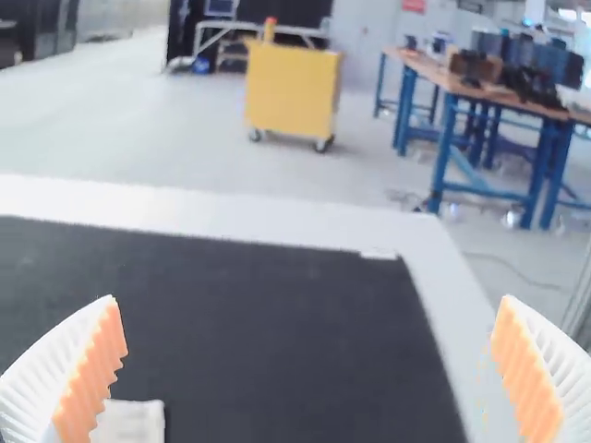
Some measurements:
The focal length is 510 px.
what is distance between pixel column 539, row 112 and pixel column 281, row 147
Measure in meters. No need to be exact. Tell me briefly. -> Approximately 2.1 m.
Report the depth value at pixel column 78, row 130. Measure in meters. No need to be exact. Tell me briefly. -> Somewhere near 3.9 m.
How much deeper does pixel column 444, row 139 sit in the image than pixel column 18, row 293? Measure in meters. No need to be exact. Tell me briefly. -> About 2.3 m further away.
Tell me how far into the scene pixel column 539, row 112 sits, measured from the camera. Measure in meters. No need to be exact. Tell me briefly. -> It's 2.6 m away.
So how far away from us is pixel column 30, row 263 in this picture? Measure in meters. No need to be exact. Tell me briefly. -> It's roughly 0.7 m from the lens.
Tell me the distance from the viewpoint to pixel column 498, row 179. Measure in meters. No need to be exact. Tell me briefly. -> 4.0 m.
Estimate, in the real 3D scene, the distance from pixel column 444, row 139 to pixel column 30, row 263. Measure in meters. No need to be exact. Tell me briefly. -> roughly 2.6 m
